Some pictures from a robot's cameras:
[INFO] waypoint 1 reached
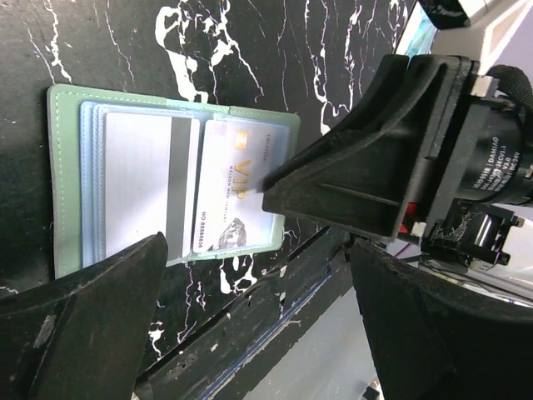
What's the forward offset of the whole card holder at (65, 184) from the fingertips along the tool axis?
~20 millimeters
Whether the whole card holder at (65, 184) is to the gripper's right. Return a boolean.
false
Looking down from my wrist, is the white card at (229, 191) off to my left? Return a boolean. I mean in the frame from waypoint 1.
true
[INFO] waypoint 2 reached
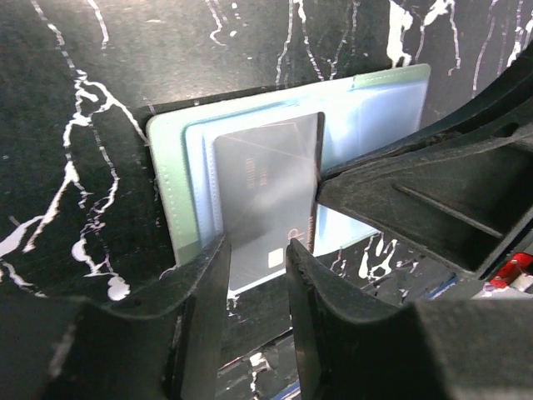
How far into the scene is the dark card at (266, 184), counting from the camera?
~147 millimeters
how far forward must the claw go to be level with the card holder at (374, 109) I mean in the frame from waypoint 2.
~63 millimeters
